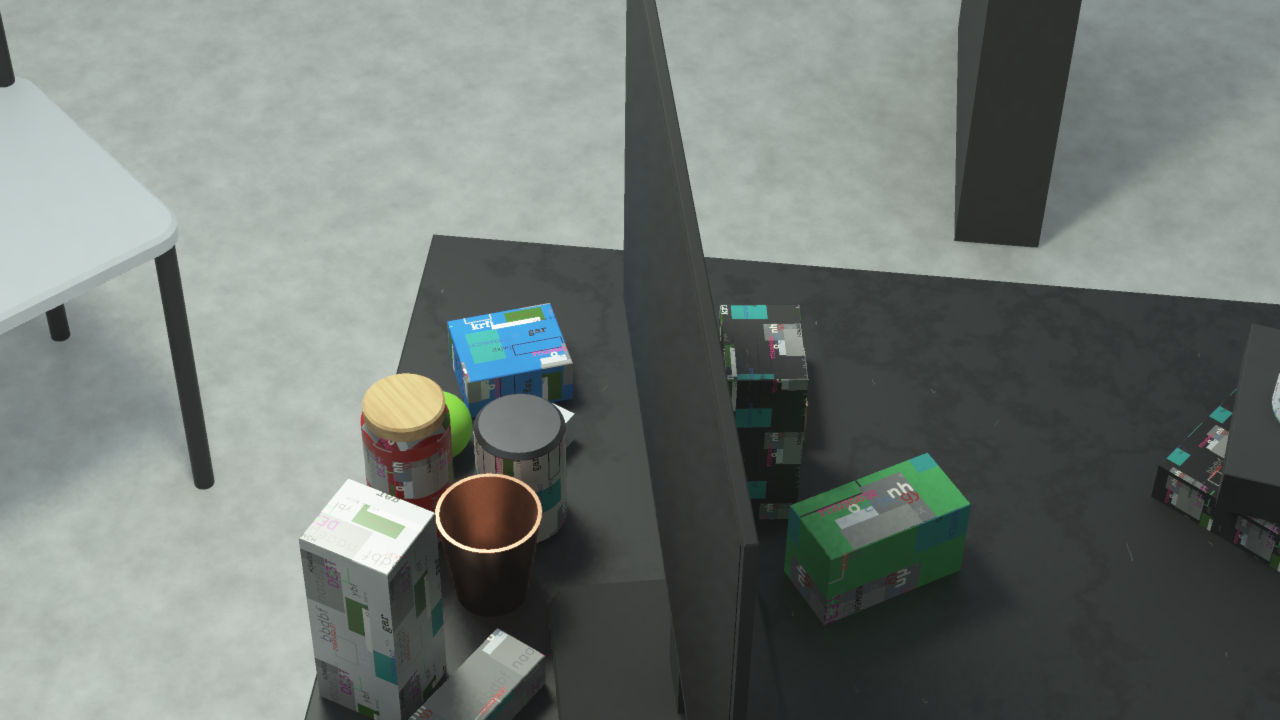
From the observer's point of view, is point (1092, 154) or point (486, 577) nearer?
point (486, 577)

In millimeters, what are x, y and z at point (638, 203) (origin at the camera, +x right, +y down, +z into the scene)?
(-1, -116, 1715)

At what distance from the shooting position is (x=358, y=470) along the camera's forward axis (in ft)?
10.44

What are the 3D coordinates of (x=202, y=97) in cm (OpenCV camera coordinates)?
(-71.2, -42.7, 377.3)

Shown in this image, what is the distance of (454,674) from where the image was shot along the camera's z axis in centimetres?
176.9

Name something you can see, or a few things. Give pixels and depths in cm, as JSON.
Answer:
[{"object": "cup", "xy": [489, 526], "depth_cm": 187.0}]

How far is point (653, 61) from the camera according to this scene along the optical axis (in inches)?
60.66

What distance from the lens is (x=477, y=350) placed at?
2.01 meters

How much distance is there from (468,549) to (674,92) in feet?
6.91

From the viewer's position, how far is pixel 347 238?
11.574 ft

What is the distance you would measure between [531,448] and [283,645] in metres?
1.22

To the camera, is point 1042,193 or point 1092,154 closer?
point 1042,193

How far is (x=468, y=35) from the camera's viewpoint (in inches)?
153.72

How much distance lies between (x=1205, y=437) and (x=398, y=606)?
2.347 feet

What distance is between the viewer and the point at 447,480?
1.87 meters

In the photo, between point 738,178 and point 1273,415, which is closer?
point 1273,415

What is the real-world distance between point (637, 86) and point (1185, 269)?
2017mm

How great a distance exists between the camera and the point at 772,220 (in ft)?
11.72
